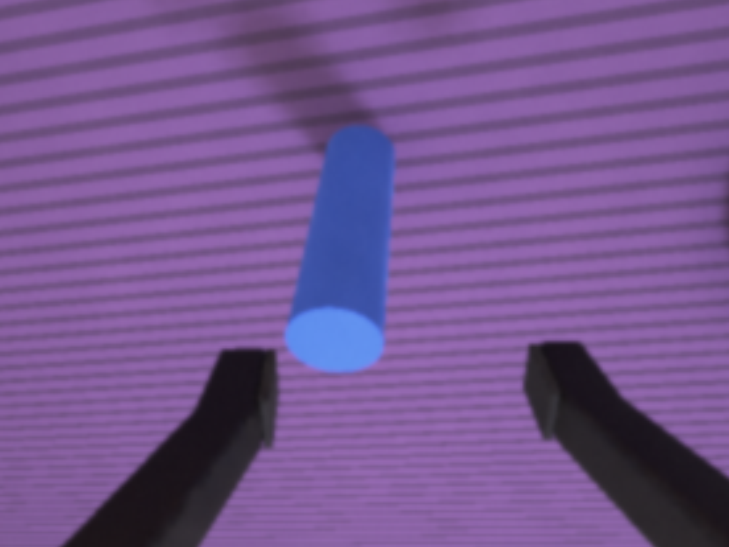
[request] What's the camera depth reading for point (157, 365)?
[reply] 0.281 m.
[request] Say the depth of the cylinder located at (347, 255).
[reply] 0.144 m.
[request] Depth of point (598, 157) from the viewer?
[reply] 0.186 m.
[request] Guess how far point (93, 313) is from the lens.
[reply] 0.258 m.
